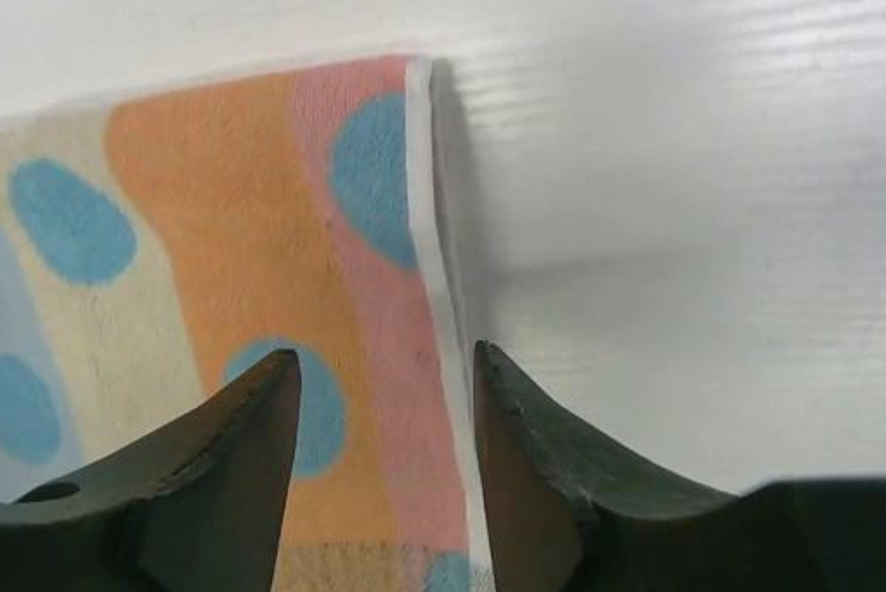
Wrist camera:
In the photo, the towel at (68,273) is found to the left of the gripper.
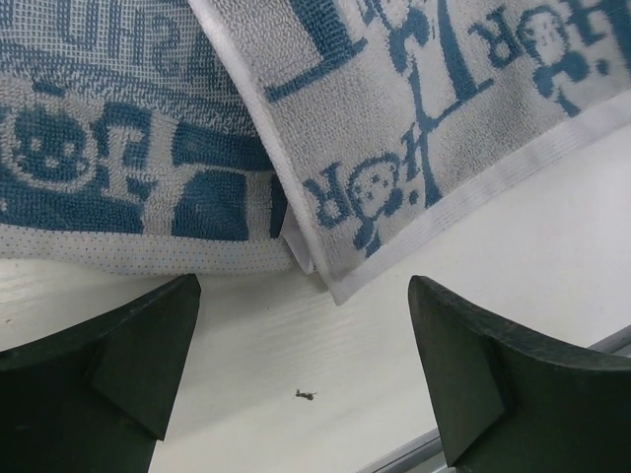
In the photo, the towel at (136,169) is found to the left of the gripper.
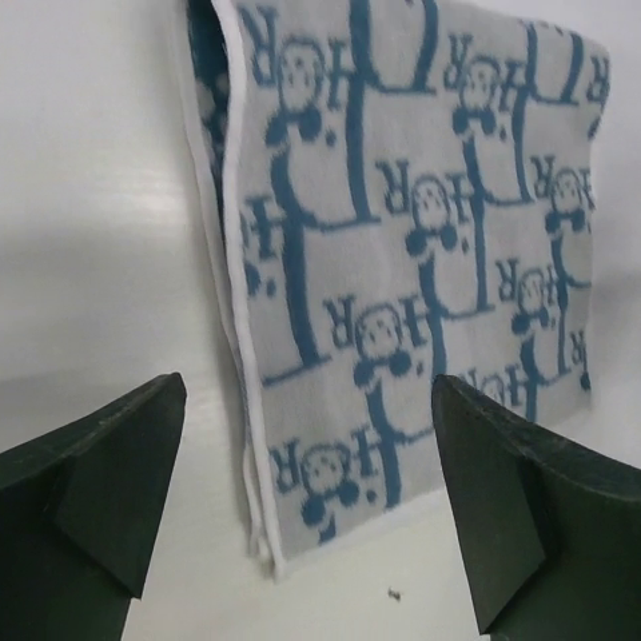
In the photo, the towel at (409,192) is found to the right of the gripper.
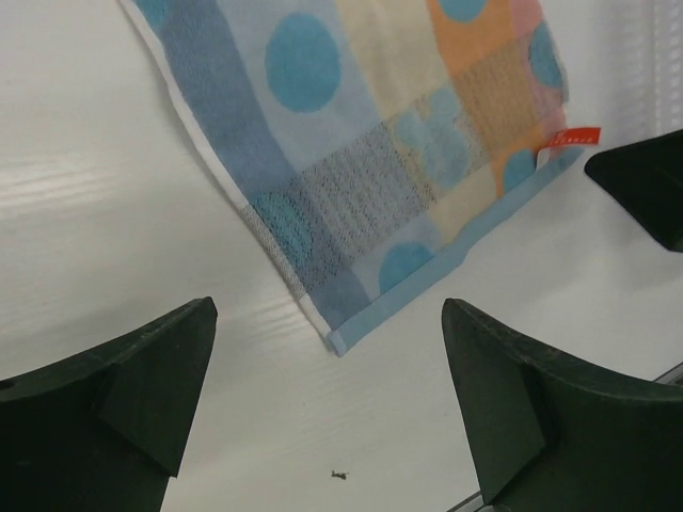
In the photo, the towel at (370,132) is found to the right of the gripper.
